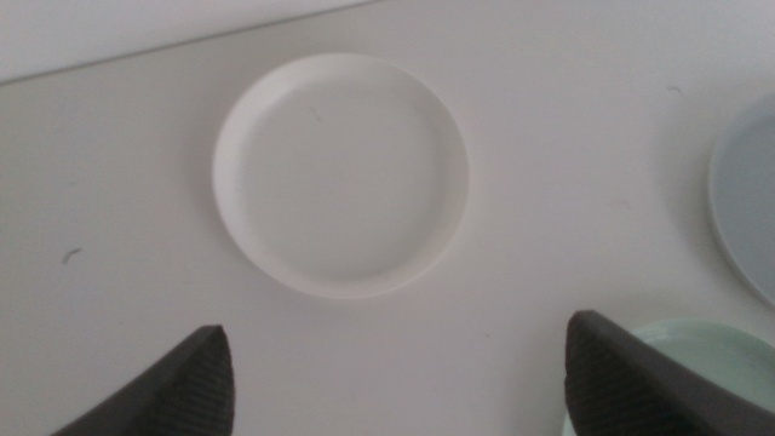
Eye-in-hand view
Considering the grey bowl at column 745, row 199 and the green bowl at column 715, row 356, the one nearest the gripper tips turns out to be the green bowl.
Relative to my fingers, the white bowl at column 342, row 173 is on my left.
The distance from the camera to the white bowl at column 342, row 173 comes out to 42 cm.
